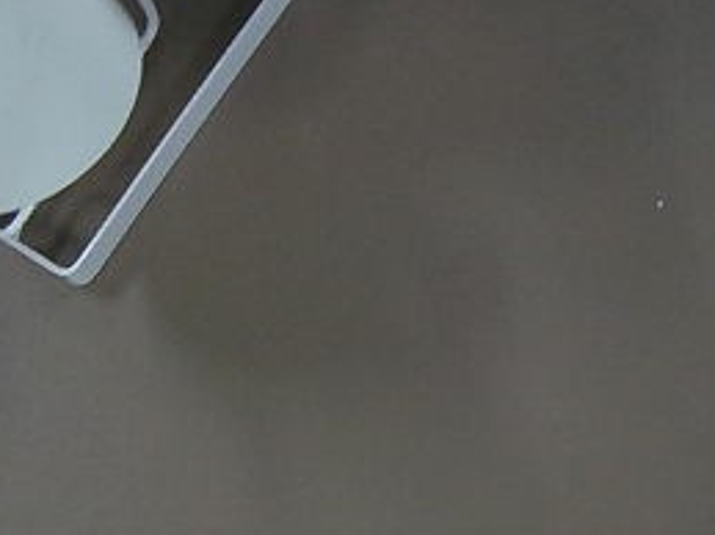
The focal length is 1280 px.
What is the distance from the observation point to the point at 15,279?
43.5 cm

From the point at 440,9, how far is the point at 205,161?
9.3 cm

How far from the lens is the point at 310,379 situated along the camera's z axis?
0.411m

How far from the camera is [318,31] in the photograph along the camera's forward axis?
1.452ft

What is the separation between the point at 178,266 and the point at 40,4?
127 mm

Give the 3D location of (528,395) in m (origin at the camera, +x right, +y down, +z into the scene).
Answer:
(0.054, 0.040, 0.398)

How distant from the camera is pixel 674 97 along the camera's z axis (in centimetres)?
41.7

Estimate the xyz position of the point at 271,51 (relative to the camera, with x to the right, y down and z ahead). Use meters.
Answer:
(-0.028, -0.072, 0.443)

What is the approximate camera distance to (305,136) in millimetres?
433

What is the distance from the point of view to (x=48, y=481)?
0.415 metres

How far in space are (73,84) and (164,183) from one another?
0.354 ft

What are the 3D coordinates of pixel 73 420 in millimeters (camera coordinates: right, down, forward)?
(-90, 49, 419)

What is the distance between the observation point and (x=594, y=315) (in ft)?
1.318

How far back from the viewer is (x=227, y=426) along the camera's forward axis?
0.411m

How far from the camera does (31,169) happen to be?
0.336 metres

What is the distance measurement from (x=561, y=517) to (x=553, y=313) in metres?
0.065

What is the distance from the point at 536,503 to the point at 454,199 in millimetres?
102

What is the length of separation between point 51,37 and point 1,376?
0.475ft
